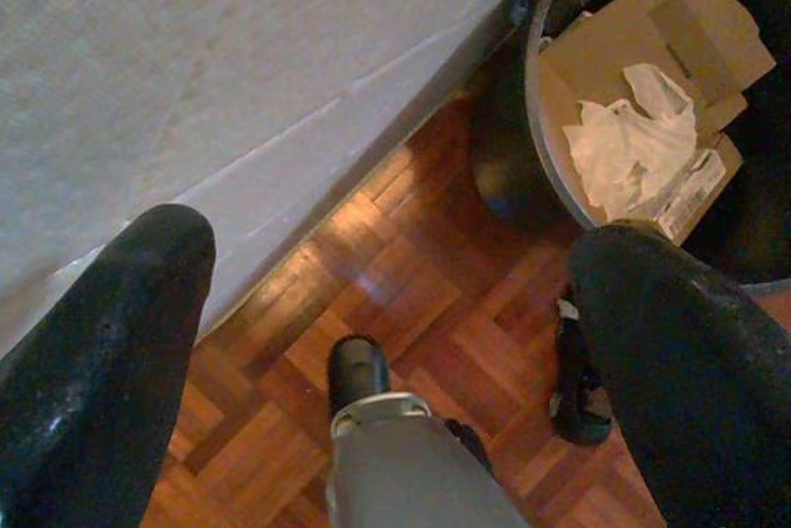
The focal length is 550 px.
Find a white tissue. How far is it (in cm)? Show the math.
Location: (628, 152)
Edge pixels: (581, 177), (686, 96)
Span in the image = sqrt((686 - 581)**2 + (177 - 96)**2) = 133 px
Physical span ~ 11.3 cm
Distance = focal length * physical span / span in the image = 550 * 11.3 / 133 = 46.7 cm
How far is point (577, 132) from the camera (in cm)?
50.1
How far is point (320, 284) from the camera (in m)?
0.636
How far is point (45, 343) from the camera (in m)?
0.063
